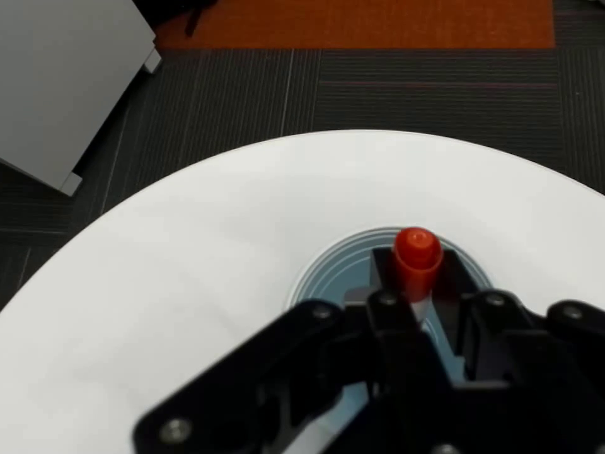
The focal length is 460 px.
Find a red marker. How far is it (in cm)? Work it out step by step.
Pixel: (417, 268)
Opposite edges: (398, 277), (437, 270)
Size in pixels = sqrt((437 - 398)**2 + (277 - 270)**2) = 40 px
Physical size ~ 1.3 cm
Depth = focal length * physical size / size in pixels = 460 * 1.3 / 40 = 14.9 cm
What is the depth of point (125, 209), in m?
0.354
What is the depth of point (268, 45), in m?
1.268
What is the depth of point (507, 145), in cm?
110.3
